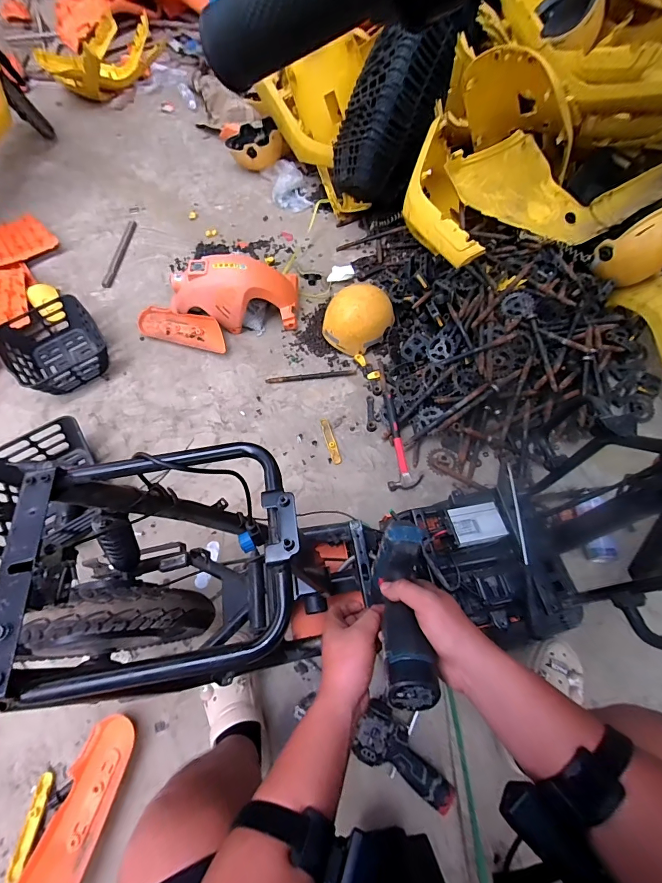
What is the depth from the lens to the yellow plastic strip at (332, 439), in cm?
115.8
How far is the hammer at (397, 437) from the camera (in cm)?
112.6
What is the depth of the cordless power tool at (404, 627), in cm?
44.0
